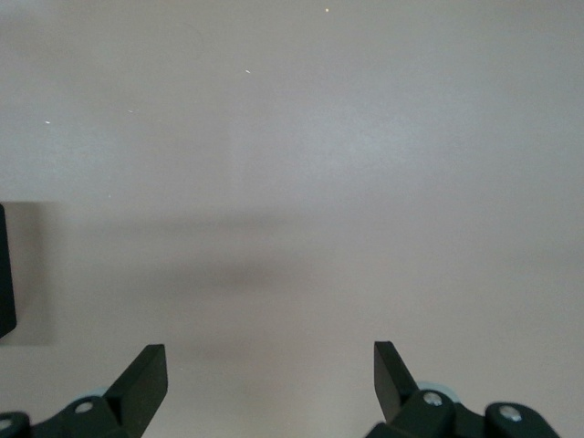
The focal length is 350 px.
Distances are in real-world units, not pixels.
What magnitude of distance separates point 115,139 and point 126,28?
0.17m

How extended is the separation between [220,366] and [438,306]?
392 millimetres

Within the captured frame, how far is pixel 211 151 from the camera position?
1.883 ft

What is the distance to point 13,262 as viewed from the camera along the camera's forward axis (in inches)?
23.73

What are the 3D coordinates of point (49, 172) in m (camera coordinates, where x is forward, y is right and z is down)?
(0.584, -0.408, -0.079)

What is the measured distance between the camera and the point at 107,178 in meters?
0.58

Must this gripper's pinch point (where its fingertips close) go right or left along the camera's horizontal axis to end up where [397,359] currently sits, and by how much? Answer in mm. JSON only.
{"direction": "right", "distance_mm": 49}

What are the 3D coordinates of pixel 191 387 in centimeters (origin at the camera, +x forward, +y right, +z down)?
(62.7, -18.4, 29.8)

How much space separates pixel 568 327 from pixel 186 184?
0.69 m

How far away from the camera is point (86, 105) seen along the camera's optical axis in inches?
22.40

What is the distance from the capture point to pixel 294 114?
22.17 inches

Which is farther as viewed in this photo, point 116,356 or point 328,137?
point 116,356

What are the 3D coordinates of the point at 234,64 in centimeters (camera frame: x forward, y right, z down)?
(55.6, -9.4, -24.7)

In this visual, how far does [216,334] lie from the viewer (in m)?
0.61

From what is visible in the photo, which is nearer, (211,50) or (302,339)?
(211,50)

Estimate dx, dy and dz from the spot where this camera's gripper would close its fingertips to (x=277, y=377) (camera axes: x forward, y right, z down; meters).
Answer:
(0.457, -0.018, 0.217)

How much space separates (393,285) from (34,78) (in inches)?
26.72

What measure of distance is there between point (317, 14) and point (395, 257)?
40.7 centimetres

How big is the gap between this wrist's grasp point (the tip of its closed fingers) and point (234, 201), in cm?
43.8

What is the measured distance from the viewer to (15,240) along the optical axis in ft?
1.96

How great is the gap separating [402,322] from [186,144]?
0.47 m

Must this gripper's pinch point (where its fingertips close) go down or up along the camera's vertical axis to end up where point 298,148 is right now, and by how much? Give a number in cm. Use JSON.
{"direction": "up", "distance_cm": 17.6}

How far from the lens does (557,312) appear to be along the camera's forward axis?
1.947 ft

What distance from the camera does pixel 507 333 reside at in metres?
0.60
